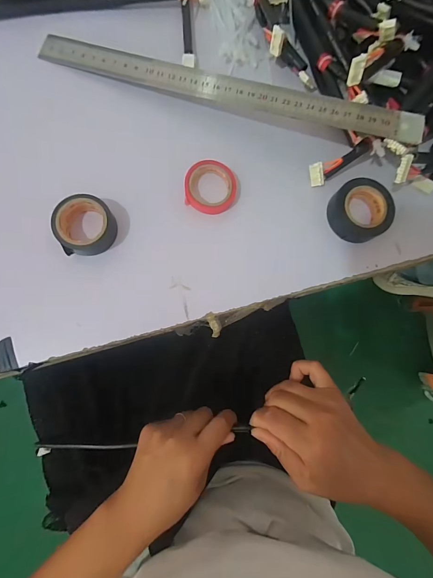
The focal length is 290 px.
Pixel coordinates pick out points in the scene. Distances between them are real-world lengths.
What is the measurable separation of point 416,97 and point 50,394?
0.539 metres

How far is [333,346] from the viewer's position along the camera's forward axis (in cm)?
102.9

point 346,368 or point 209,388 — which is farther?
point 346,368

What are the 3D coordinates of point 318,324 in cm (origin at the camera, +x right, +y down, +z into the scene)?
(36.6, 12.8, 103.5)

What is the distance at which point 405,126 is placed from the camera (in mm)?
226

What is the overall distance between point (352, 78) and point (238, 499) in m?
0.430

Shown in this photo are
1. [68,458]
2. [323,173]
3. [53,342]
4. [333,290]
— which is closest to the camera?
[323,173]

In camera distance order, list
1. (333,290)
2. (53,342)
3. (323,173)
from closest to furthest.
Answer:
(323,173) < (53,342) < (333,290)

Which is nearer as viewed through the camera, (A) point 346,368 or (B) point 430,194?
(B) point 430,194

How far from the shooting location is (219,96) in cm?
24.5

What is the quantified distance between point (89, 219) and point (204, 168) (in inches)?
4.14

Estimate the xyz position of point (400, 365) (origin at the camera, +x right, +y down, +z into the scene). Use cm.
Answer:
(68.8, 28.5, 107.0)

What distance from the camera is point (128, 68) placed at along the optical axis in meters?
0.253

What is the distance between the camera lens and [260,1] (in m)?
0.252

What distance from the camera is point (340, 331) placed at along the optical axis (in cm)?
103.1

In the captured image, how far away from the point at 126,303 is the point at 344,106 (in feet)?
1.113

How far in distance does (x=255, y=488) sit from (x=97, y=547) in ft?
0.587

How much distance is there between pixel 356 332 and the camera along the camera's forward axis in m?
1.037

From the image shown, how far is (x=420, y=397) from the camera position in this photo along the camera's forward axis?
3.417ft

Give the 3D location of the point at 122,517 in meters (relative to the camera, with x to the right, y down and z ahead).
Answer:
(-0.082, 0.200, 0.254)

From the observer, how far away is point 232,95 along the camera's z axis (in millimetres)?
244

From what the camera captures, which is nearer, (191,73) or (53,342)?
(191,73)

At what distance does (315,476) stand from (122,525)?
0.562 feet
